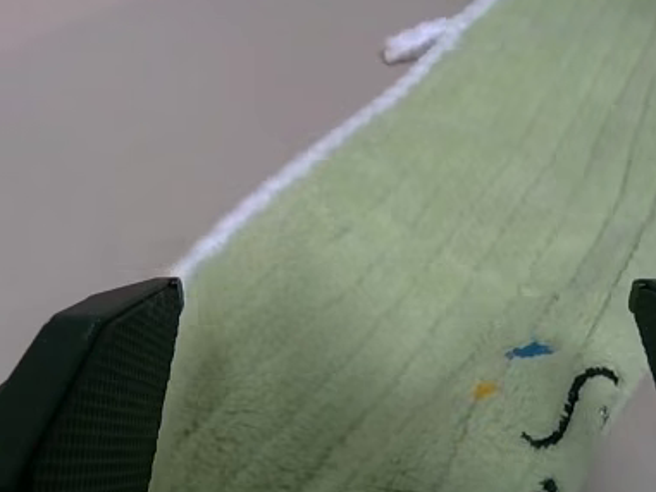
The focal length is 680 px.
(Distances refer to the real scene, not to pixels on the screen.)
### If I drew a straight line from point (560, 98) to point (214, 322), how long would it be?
149 mm.

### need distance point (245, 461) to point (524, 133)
144 mm.

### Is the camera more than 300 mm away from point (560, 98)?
No.

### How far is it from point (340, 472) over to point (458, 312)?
56 mm.

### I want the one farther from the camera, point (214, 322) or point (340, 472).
Point (214, 322).

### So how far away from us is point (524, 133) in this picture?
217 mm.

